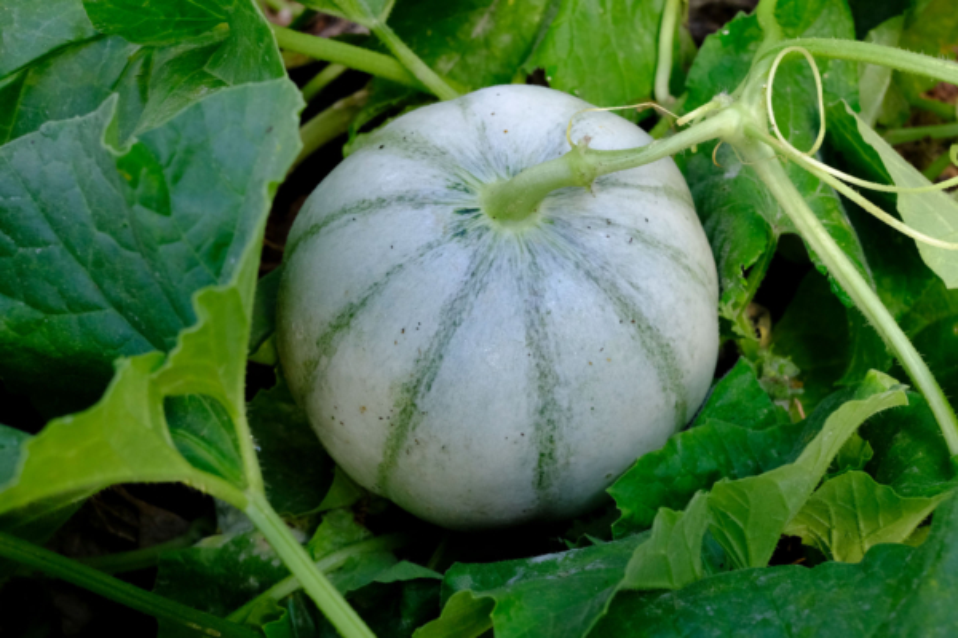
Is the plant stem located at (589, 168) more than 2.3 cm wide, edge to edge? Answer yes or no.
No.

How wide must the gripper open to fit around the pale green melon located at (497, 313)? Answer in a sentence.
To fit around the pale green melon located at (497, 313), the fingers should spread 14.1 cm.

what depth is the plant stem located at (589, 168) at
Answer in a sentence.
The camera's distance to the plant stem located at (589, 168) comes out to 38.3 cm.

